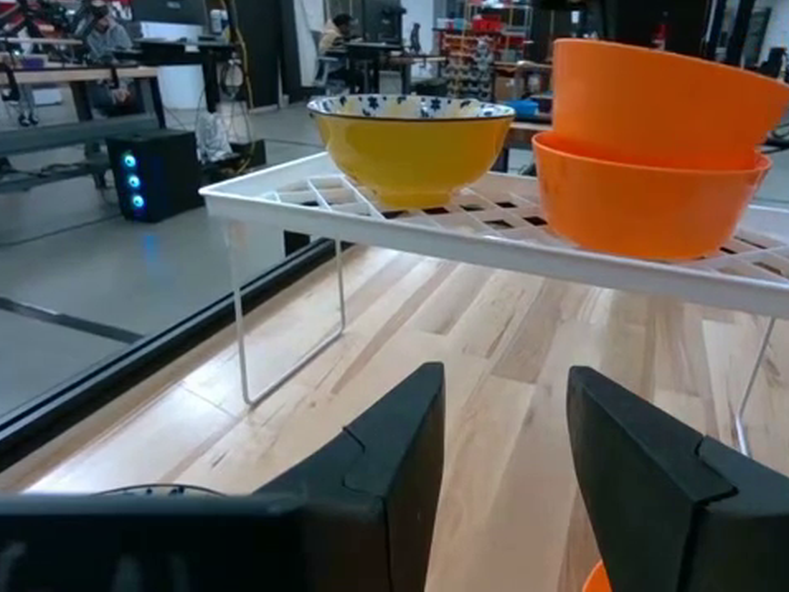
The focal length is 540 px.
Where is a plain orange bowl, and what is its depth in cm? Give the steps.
Pixel: (637, 211)
Edges: (540, 190), (744, 208)
Size in the image = sqrt((744 - 540)**2 + (208 - 190)**2) = 205 px
True size ~ 9.7 cm
Depth = focal length * true size / size in the image = 540 * 9.7 / 205 = 25.6 cm
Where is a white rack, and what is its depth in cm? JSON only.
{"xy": [788, 271], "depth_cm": 26.2}
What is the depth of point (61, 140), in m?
2.94
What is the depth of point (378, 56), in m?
3.55
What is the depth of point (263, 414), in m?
0.37
